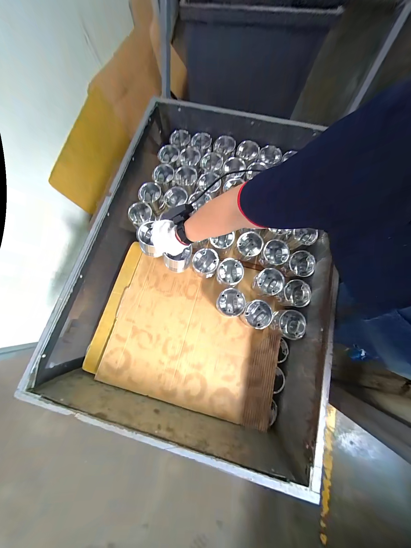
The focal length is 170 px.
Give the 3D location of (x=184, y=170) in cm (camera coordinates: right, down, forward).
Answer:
(-8.9, -43.5, 72.7)

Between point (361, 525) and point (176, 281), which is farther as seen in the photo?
point (361, 525)

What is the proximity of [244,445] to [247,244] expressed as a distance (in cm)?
62.7

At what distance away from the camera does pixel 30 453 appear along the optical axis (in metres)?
1.021

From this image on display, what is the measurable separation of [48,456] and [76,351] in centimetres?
53.4

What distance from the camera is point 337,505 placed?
3.025 ft

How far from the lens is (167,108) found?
28.06 inches

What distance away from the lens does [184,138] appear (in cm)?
81.9

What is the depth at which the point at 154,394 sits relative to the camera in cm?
57.8

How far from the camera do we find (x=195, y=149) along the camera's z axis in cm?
74.7

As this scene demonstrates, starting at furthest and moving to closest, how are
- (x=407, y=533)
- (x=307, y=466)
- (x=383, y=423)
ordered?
(x=407, y=533), (x=383, y=423), (x=307, y=466)

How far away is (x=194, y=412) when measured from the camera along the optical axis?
56.8cm

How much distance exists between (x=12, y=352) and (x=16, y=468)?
0.794 metres

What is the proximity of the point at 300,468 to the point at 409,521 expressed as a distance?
120.2 centimetres

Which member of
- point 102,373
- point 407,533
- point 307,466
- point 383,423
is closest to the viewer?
point 307,466

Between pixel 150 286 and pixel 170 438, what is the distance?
1.499 ft

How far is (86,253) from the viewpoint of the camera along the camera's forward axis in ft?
1.841

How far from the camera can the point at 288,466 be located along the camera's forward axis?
1.430 feet

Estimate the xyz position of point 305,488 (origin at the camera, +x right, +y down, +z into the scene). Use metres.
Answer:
(0.228, 0.491, 0.396)

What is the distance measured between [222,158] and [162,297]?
630 mm

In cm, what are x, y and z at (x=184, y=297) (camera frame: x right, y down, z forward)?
(-8.2, 9.3, 67.2)

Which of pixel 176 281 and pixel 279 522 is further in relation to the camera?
pixel 279 522

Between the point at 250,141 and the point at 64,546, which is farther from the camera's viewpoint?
the point at 64,546
